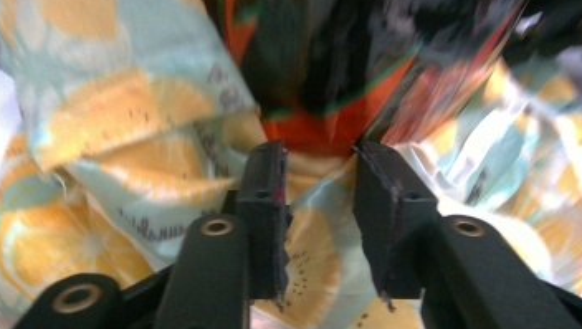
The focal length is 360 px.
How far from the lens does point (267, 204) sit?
0.067 metres

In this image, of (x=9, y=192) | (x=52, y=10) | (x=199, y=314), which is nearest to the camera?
(x=199, y=314)

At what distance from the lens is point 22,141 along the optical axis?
12.8cm

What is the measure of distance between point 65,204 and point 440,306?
10.7 centimetres

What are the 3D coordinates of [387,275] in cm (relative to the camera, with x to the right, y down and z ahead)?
(2.0, 2.3, 7.5)

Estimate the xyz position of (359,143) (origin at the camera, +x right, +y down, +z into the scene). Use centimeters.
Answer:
(1.8, -0.6, 9.7)

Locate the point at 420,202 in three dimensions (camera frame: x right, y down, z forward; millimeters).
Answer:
(25, 7, 70)

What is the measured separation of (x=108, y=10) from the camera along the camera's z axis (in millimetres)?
82

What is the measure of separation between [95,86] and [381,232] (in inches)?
2.88

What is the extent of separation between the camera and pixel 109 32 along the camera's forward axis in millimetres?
83

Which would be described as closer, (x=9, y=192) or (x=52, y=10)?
(x=52, y=10)

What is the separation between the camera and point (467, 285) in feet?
0.178

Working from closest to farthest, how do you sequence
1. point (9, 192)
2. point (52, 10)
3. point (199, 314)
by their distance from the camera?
1. point (199, 314)
2. point (52, 10)
3. point (9, 192)

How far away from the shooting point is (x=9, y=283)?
96mm

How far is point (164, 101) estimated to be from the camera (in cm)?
8.7

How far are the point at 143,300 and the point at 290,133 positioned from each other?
0.178ft

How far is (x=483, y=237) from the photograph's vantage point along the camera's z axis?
0.066m

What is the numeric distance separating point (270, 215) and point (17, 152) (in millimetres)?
107

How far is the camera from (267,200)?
6.8 centimetres

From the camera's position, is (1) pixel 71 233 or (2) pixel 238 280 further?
(1) pixel 71 233

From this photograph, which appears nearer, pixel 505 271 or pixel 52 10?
pixel 505 271

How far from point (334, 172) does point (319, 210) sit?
1.1 cm

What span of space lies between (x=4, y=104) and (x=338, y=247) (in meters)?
0.186
